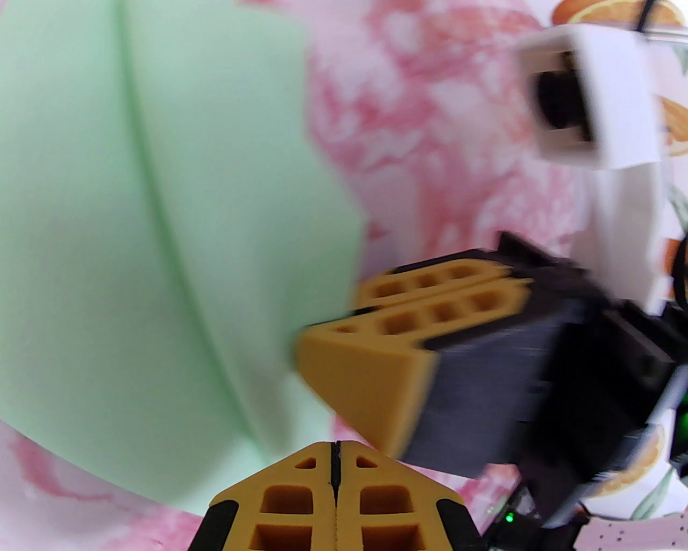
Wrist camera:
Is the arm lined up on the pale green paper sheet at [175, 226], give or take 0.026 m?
no
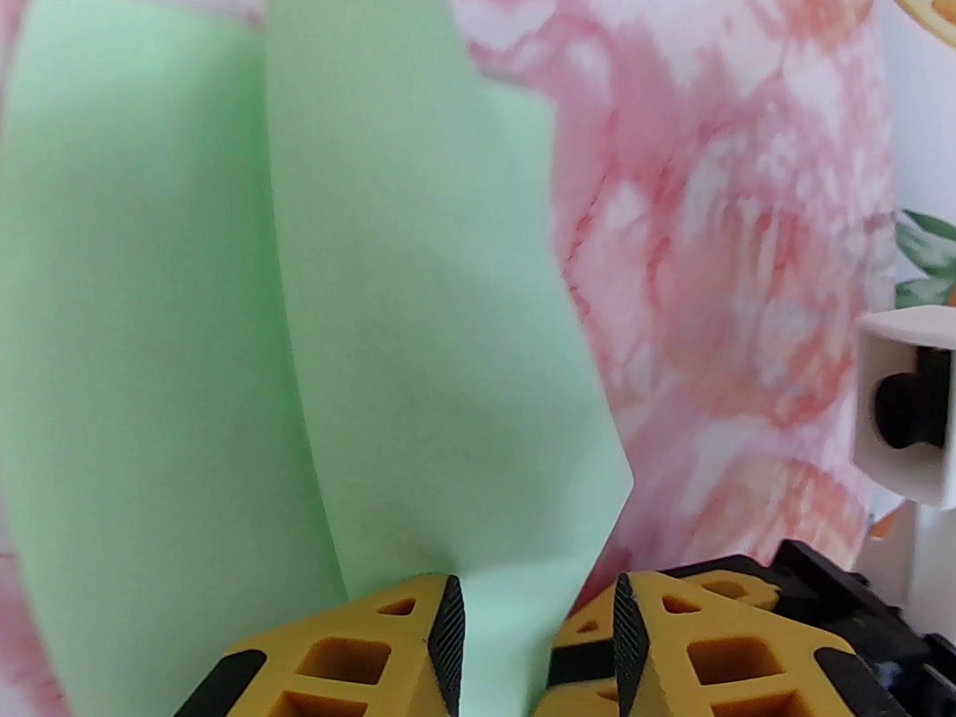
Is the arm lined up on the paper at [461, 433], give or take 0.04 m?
yes
